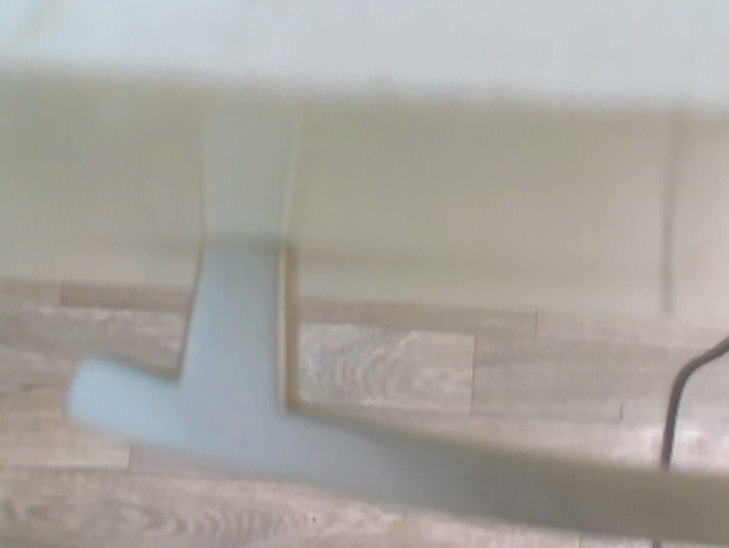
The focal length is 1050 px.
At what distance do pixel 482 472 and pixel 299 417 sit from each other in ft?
0.06

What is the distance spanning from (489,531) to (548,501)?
2.552 ft

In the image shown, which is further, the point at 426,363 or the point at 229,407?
the point at 426,363

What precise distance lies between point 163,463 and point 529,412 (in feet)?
0.99

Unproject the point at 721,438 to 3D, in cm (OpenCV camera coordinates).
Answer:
(29.0, 13.4, 85.2)

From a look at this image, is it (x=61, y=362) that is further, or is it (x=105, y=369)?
(x=61, y=362)

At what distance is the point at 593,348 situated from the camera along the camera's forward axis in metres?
0.87

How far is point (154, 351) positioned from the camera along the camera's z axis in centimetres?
89.1

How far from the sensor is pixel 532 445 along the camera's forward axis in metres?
0.86

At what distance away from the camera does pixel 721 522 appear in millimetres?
104

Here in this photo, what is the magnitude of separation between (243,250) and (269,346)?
0.033 ft

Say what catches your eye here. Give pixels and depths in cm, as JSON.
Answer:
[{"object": "silver bar handle", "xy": [384, 463], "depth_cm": 10.6}]

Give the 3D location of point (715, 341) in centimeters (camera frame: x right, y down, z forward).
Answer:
(29.0, 5.5, 86.1)

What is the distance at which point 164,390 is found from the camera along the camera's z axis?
108mm

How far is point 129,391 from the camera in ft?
0.35

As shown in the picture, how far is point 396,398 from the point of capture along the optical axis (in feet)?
2.87

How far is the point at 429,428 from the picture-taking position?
873 mm
